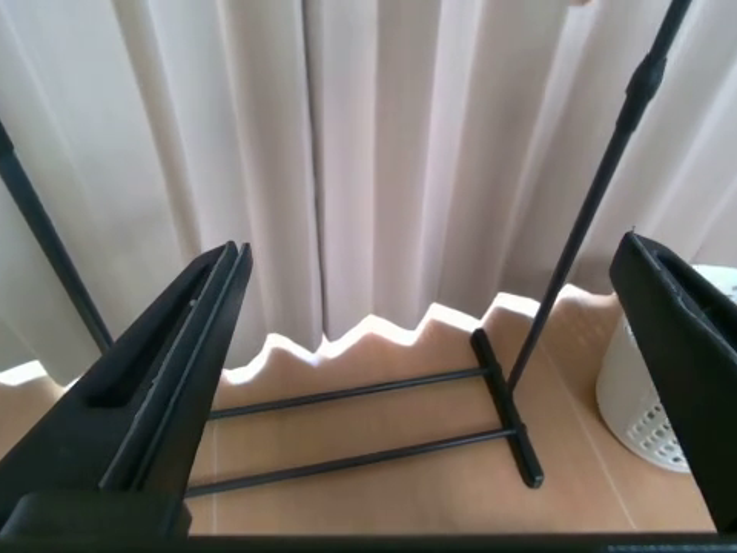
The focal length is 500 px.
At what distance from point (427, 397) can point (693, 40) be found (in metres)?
0.895

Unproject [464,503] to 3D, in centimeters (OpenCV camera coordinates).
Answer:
(20.1, 47.5, 103.5)

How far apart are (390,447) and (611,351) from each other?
0.547 m

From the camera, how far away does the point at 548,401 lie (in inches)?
47.14

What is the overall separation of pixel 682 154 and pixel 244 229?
917mm

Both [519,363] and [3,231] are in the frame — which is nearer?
[3,231]

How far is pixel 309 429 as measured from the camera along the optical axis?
1143mm

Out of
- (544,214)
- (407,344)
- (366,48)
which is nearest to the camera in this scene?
(366,48)

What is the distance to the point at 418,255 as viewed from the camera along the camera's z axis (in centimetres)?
108.9

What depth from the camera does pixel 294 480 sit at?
3.492 feet

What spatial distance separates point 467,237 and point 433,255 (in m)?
0.087

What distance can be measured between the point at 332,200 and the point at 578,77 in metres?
0.498

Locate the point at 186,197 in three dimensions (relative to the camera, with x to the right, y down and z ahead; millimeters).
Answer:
(-305, -134, 857)

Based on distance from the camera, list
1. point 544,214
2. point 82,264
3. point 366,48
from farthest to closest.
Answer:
point 544,214 → point 82,264 → point 366,48

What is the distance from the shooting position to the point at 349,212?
981mm

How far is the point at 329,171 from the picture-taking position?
879 millimetres

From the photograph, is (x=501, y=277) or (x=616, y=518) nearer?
(x=616, y=518)

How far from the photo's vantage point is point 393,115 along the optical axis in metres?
0.866

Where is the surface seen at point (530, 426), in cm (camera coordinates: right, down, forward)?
(38.1, 35.2, 115.5)

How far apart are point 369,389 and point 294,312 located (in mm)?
258

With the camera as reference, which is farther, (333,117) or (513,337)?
(513,337)

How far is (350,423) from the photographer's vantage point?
1.155m

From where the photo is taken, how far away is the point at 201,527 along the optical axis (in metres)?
0.991
